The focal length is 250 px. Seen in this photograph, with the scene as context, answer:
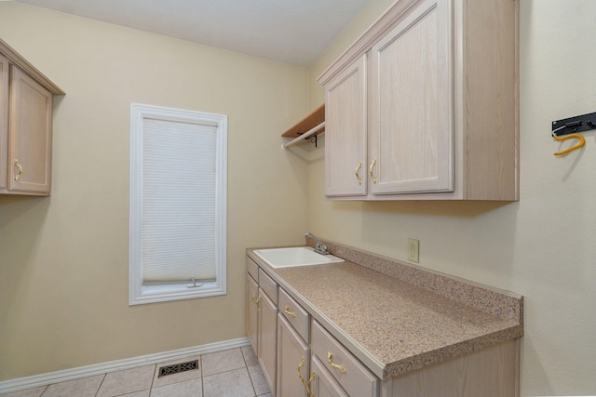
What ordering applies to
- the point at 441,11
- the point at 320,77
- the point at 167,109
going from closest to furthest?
the point at 441,11 → the point at 320,77 → the point at 167,109

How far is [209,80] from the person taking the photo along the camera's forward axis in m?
2.27

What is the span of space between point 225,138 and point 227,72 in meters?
0.61

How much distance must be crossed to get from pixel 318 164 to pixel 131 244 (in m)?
1.71

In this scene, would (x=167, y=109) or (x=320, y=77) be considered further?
(x=167, y=109)

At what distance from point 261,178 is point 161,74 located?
1187mm

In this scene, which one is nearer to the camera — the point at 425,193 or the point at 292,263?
the point at 425,193

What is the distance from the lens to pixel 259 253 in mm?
2154

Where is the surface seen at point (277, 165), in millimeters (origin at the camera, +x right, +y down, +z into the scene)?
(-205, -329, 2494)

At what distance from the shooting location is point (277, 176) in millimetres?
2496

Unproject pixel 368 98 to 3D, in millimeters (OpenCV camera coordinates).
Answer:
(353, -504, 1275)

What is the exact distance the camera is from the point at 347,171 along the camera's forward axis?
4.75ft

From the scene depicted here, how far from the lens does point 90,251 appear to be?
1919 millimetres

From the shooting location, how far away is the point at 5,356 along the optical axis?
1.73 metres

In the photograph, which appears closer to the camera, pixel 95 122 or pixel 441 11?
pixel 441 11

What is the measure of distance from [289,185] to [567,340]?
81.0 inches

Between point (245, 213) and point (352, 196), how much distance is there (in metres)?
1.25

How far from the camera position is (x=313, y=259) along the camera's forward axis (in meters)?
2.12

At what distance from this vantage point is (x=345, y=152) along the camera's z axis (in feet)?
4.80

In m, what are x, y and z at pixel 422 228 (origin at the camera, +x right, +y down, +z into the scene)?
(0.66, 0.16, 1.35)

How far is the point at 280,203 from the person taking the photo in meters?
2.51

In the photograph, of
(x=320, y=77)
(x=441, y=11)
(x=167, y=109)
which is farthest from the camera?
(x=167, y=109)

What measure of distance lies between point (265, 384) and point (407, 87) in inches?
81.4
